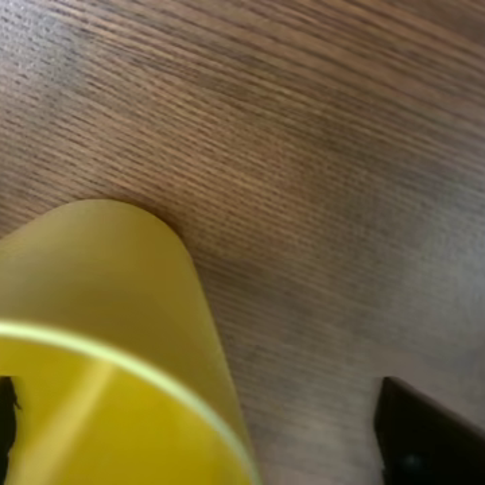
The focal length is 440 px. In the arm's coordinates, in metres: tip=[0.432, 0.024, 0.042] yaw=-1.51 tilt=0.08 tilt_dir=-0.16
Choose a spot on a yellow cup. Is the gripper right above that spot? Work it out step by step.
Yellow cup: pixel (70, 311)
Going straight down, the gripper lands at: (193, 285)
Error right in the picture ≈ -0.017 m
Error up in the picture ≈ 0.038 m, after correcting for the viewing angle (in raw pixels, the point is below the landing spot)
Picture right, in the arm's axes = (cos(yaw), sin(yaw)) = (cos(-1.51), sin(-1.51)) = (0.061, -0.998)
Picture up, in the arm's axes = (-sin(yaw), cos(yaw)) = (0.998, 0.061)
Move = error right * picture right + error up * picture up = -0.017 * (0.061, -0.998) + 0.038 * (0.998, 0.061) = (0.037, 0.019) m
Goal = tip + move = (0.432, 0.024) + (0.037, 0.019) = (0.469, 0.043) m
Distance to move = sqrt(0.037^2 + 0.019^2) = 0.042 m
Lined up (within 0.02 m)? 0.042 >= 0.02, so no
